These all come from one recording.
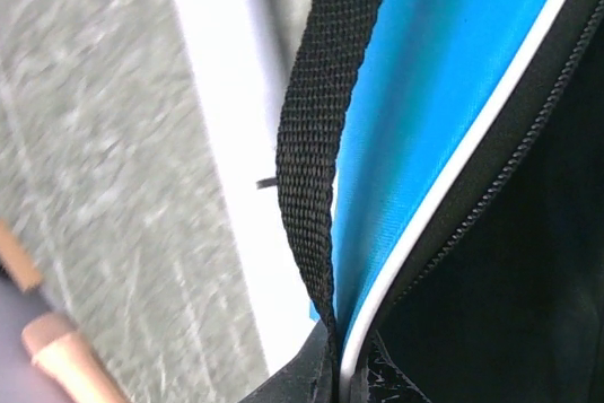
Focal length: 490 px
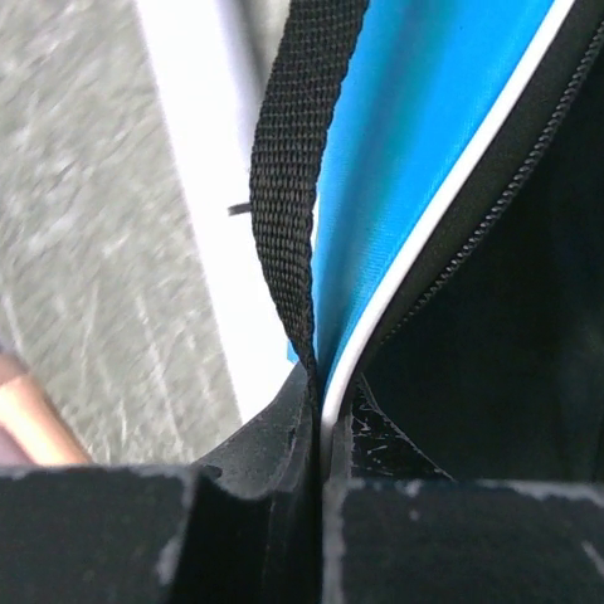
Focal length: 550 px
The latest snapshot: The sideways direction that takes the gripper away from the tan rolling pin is right.
